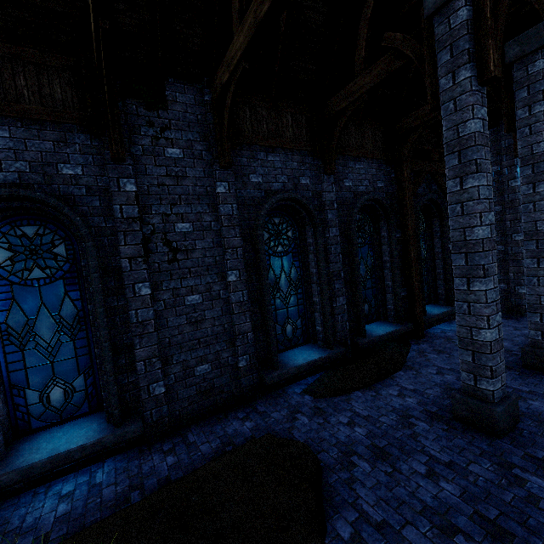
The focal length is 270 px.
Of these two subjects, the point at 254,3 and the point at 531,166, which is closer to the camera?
the point at 254,3

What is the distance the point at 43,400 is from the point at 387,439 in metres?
5.96

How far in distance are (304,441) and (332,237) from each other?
491 cm

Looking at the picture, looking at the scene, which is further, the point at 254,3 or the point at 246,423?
the point at 246,423

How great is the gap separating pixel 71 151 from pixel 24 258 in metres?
2.00

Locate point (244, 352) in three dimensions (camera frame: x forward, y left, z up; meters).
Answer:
(6.16, 0.63, -1.82)

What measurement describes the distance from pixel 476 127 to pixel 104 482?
8.04m

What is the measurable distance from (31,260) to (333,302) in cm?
662

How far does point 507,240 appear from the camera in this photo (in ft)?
33.4

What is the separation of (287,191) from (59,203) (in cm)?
465

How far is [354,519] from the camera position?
3.29 m

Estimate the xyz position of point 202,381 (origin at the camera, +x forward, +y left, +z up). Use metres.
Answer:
(5.75, 1.47, -2.31)

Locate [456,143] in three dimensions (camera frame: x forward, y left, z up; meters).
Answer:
(4.36, -2.95, 2.06)

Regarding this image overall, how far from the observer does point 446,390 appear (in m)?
5.81

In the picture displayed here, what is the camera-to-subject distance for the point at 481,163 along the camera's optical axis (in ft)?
13.8

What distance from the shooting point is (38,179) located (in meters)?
4.44

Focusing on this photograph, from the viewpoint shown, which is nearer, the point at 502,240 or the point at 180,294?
the point at 180,294

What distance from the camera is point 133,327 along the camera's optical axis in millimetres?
5047

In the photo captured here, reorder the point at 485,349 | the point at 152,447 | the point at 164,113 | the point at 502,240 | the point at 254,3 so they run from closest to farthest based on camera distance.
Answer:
the point at 254,3, the point at 485,349, the point at 152,447, the point at 164,113, the point at 502,240

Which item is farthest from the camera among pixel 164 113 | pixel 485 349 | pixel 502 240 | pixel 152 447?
pixel 502 240

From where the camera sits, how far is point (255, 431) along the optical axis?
5188 millimetres

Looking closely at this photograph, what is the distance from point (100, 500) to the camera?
401 cm

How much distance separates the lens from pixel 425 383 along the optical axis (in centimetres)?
618
